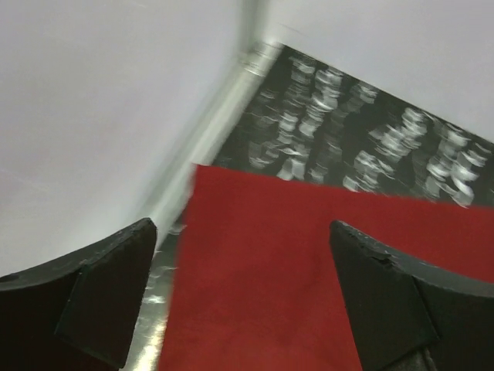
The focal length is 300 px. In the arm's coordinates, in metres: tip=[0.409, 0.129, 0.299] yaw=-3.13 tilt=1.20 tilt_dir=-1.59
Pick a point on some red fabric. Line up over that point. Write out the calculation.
Red fabric: at (258, 305)
Where the gripper would land: (232, 269)
Gap right in the picture ≈ 0.036 m
Gap up in the picture ≈ -0.046 m
Picture right, in the arm's axes = (cos(yaw), sin(yaw)) = (cos(-3.13), sin(-3.13)) = (-1.000, -0.012)
Picture up, in the arm's axes = (-sin(yaw), cos(yaw)) = (0.012, -1.000)
Move = gap right × picture right + gap up × picture up = 0.036 × (-1.000, -0.012) + (-0.046) × (0.012, -1.000) = (-0.037, 0.046) m
Goal = tip + move = (0.409, 0.129) + (-0.037, 0.046) = (0.372, 0.175) m
Length of the move = √((-0.037)² + 0.046²) = 0.059 m
Lined up already (within 0.02 m)? 0.059 ≥ 0.02, so no
